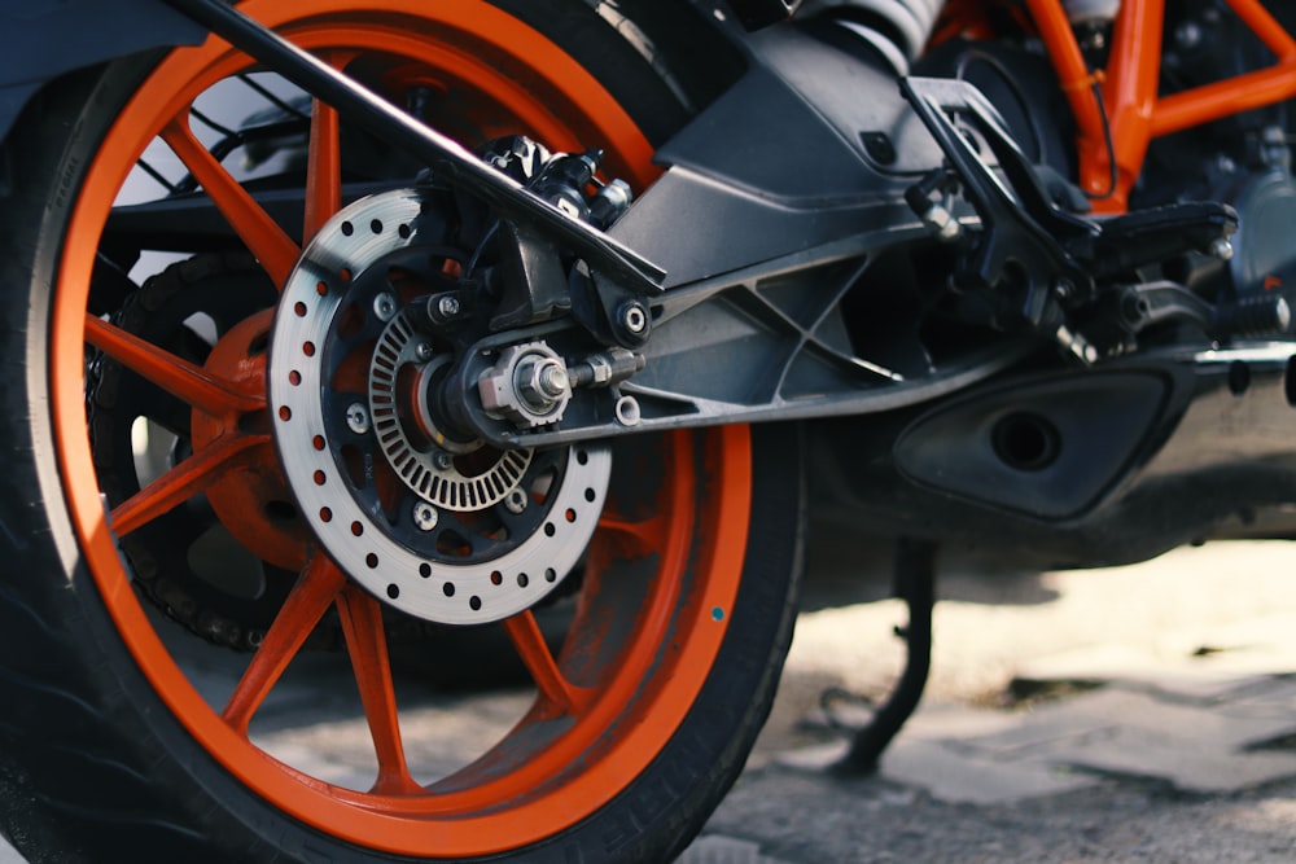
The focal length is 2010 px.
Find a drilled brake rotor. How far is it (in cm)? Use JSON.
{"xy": [397, 446], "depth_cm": 101.1}
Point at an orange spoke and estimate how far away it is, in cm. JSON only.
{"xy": [376, 688], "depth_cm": 106.6}
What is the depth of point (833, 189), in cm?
114.8
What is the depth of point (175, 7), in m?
0.905
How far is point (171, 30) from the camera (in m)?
0.904
